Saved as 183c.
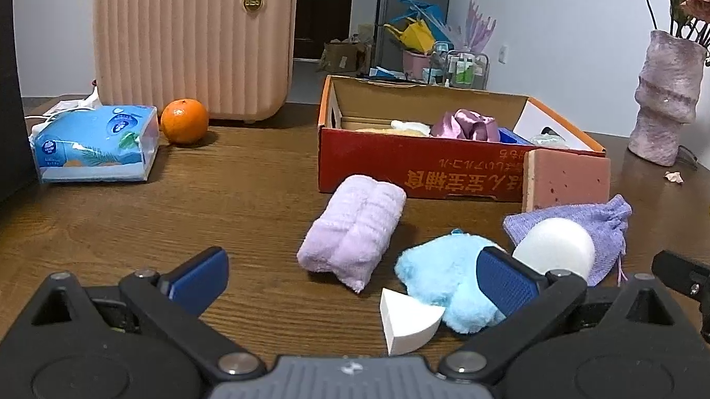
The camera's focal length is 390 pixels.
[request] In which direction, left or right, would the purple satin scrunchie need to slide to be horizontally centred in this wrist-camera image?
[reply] left
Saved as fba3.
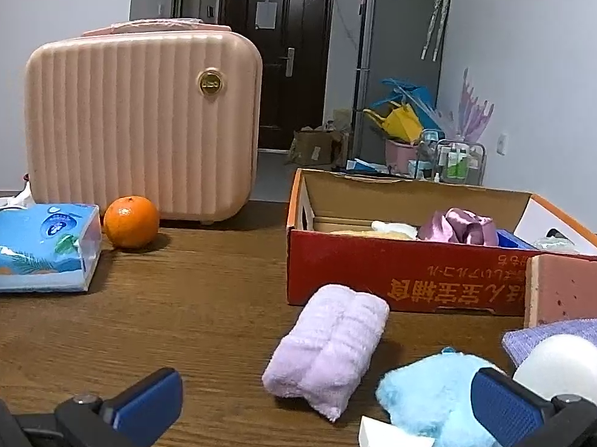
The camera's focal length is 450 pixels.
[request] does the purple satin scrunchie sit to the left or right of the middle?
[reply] right
